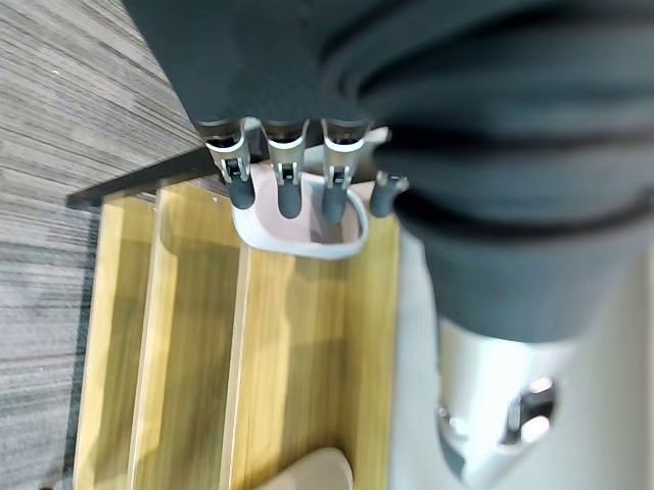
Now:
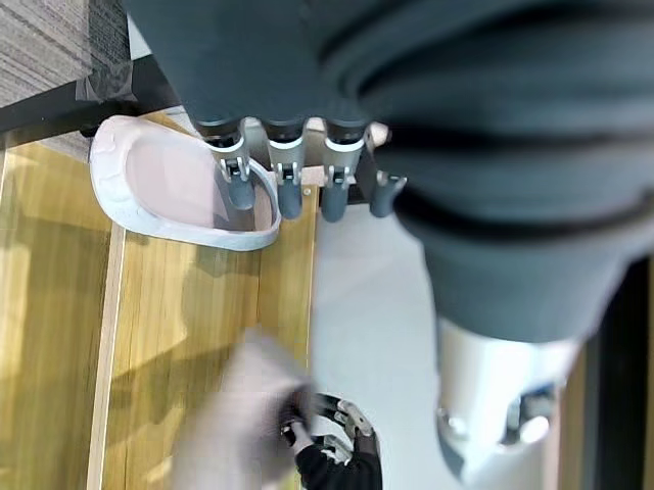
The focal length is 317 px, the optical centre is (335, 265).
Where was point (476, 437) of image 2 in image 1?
on the gripper
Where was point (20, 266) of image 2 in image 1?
[172, 274]
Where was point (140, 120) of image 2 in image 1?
[260, 164]
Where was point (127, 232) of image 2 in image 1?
[250, 248]
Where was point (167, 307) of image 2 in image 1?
[276, 307]
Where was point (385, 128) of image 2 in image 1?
on the gripper
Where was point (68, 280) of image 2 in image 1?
[202, 284]
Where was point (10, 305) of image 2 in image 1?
[165, 303]
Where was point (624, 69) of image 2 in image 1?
on the gripper
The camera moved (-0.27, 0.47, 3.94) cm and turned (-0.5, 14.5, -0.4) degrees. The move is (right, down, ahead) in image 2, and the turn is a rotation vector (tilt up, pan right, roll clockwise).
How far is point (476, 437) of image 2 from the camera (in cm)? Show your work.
Same point in image 1: it moves with the camera, so can't triangulate
Depth by eye ~ 12.4 cm
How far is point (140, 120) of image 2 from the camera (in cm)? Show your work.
Same point in image 1: (260, 164)
Lens distortion: small
Corrected for the turn = (260, 164) rotated by (0.5, -14.5, 0.4) degrees = (168, 150)
Disparity in y = 150 - 120 = 30 px
Pixels from centre = 150 - 265 = -115 px
Depth = (focal length * move down - pixels from centre * move ahead) / disparity = (317 * 0.47 - (-115) * 3.94) / 30 = (148.99 - (-453.1)) / 30 = 602.09 / 30 = 20.1 cm
